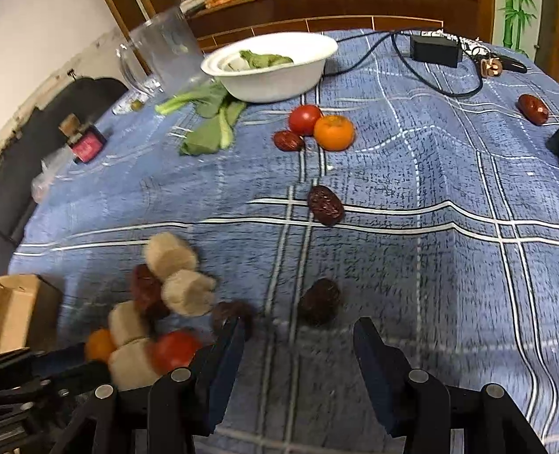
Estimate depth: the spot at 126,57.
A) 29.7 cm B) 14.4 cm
A
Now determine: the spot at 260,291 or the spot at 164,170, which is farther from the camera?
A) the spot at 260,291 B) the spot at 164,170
B
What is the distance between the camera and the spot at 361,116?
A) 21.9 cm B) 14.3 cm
A
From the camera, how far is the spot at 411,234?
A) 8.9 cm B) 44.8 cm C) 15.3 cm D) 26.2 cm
C
